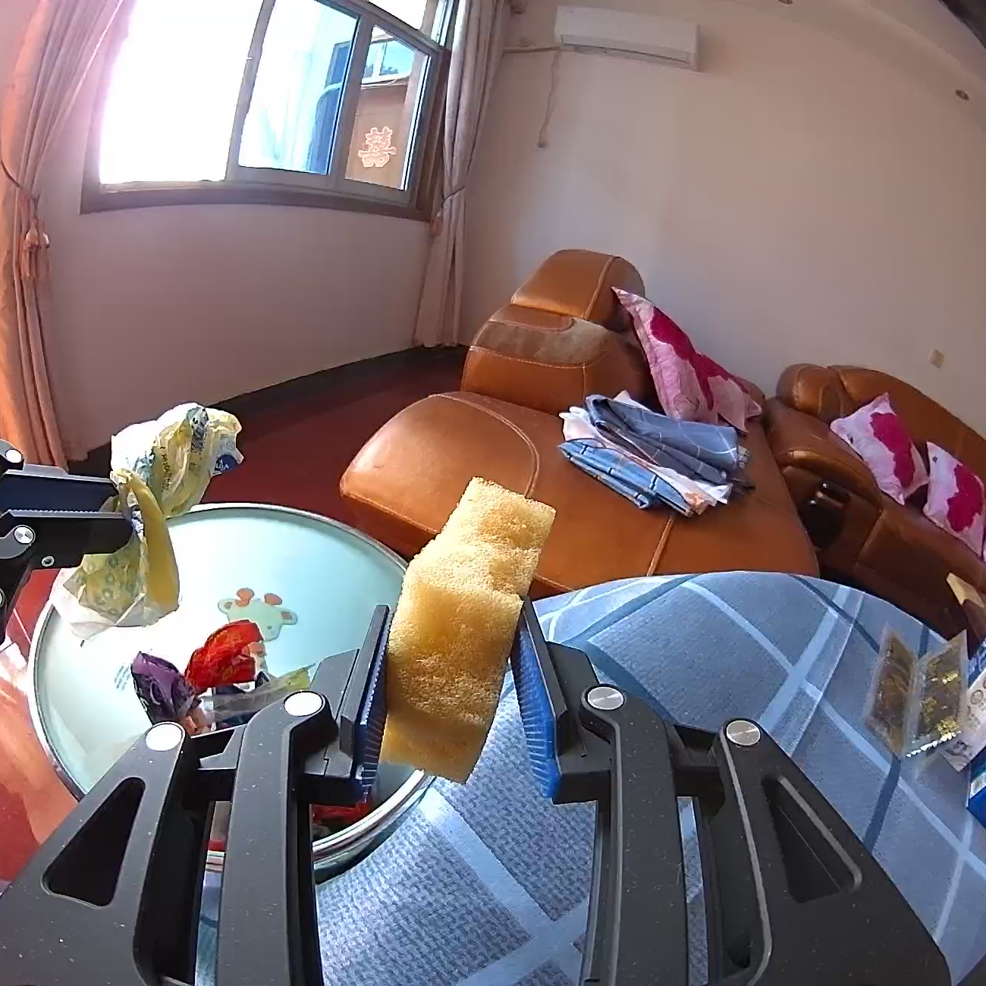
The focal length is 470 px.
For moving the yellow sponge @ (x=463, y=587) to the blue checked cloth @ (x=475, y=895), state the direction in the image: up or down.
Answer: down
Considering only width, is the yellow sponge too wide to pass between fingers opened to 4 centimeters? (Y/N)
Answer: N
